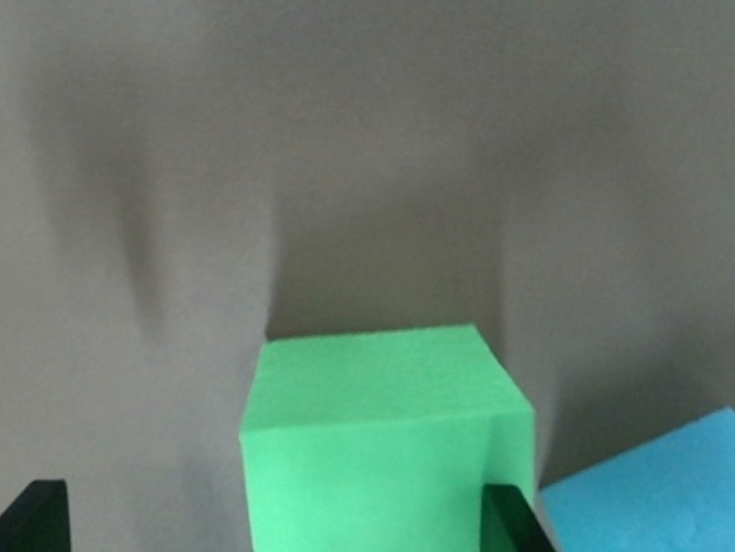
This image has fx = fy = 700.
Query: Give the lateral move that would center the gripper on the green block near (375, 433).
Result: Right: 2.2 centimetres
